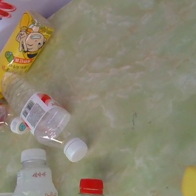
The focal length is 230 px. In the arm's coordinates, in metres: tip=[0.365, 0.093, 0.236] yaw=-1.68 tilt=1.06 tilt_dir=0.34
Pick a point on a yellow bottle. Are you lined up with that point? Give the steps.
Yellow bottle: pixel (23, 44)
Where the gripper would land if it went straight down: (192, 192)
Error right in the picture ~ -0.218 m
Error up in the picture ~ 0.269 m
Picture right, in the arm's axes = (cos(yaw), sin(yaw)) = (cos(-1.68), sin(-1.68)) = (-0.109, -0.994)
Picture up, in the arm's axes = (-sin(yaw), cos(yaw)) = (0.994, -0.109)
Move = error right * picture right + error up * picture up = -0.218 * (-0.109, -0.994) + 0.269 * (0.994, -0.109) = (0.291, 0.187) m
Goal = tip + move = (0.365, 0.093) + (0.291, 0.187) = (0.656, 0.280) m
Distance to move = sqrt(0.291**2 + 0.187**2) = 0.346 m
Lined up (within 0.02 m)? 0.346 >= 0.02, so no
